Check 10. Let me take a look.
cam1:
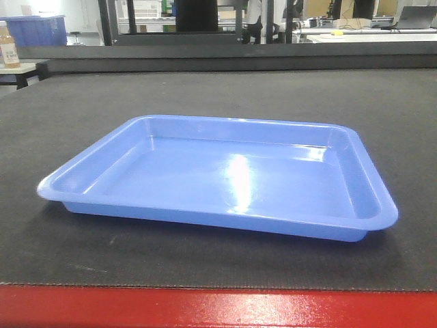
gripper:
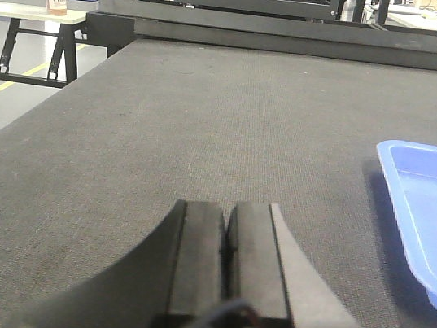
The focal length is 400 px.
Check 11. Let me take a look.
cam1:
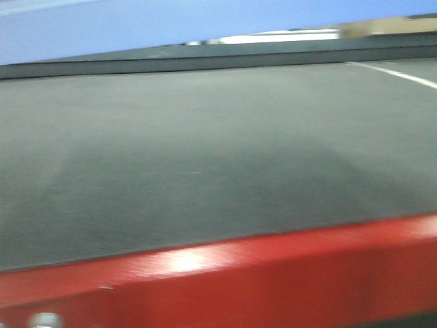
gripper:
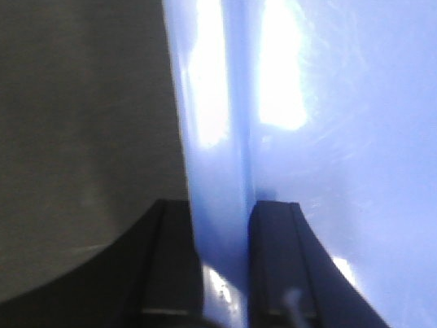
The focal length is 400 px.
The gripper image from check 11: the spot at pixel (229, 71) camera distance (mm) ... 108
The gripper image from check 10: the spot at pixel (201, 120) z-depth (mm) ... 561
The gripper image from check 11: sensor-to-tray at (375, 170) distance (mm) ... 141
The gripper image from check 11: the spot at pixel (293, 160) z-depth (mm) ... 142
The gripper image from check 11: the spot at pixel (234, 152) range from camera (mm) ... 101
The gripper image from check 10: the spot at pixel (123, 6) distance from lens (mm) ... 989
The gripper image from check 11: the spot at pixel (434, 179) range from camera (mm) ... 141
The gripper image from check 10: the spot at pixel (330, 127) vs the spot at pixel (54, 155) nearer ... spot at pixel (54, 155)
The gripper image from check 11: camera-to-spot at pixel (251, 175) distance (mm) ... 145
